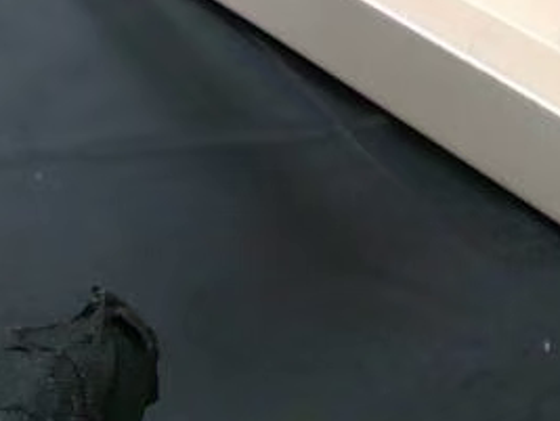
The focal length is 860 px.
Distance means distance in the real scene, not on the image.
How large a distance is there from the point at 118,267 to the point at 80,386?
0.169m

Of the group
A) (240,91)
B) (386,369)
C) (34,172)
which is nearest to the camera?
(386,369)

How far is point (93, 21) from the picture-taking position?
1.239ft

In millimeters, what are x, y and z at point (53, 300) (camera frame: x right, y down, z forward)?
(-60, 25, 232)

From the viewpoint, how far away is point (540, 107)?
0.293m

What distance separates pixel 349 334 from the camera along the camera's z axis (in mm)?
240

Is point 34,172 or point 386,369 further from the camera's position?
point 34,172

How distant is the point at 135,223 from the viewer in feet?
0.873

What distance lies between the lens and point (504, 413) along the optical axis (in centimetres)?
22.3

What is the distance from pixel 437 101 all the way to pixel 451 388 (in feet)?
0.448

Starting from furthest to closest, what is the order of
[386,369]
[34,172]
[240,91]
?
[240,91] → [34,172] → [386,369]

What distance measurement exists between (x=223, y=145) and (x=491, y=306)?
0.115 metres

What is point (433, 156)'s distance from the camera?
0.332 m

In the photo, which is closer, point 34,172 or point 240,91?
point 34,172

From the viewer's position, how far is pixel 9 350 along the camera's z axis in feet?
0.277

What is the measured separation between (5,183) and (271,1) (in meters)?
0.162

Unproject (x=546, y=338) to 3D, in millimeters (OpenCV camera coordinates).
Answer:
(82, 40, 251)

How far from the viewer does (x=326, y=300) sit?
0.821 feet

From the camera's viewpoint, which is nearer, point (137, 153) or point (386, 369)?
point (386, 369)

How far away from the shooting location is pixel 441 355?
0.781ft

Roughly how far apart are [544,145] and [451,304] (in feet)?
0.255

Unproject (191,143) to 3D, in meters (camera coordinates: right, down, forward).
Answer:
(-0.031, -0.024, 0.311)
